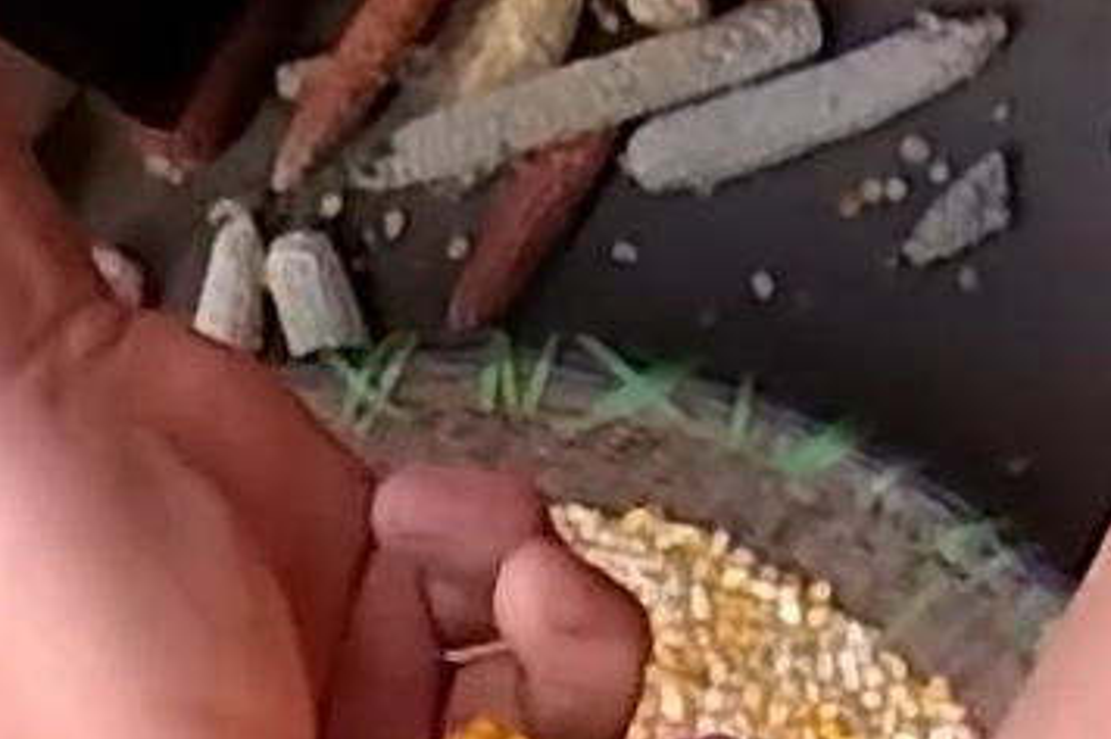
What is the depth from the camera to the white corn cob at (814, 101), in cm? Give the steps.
Opposite edges: (624, 175), (1008, 26)
Actual span parallel to the image plane ≈ 15.6 cm
Apparent span = sqrt((1008 - 624)^2 + (175 - 26)^2) = 412 px
Focal length ≈ 2190 px
Depth = focal length * actual span / apparent span = 2190 * 15.6 / 412 = 82.9 cm
